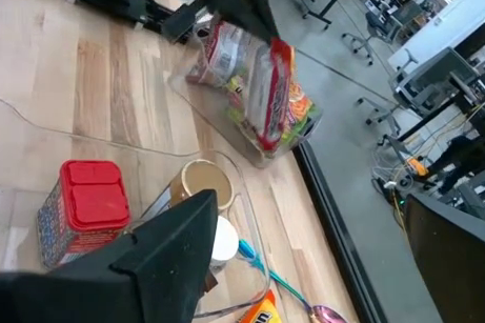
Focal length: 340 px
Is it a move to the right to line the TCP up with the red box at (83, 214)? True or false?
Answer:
False
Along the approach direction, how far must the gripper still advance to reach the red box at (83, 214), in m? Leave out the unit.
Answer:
0.134
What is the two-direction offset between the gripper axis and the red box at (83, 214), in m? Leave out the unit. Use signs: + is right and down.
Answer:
[-0.165, 0.086]
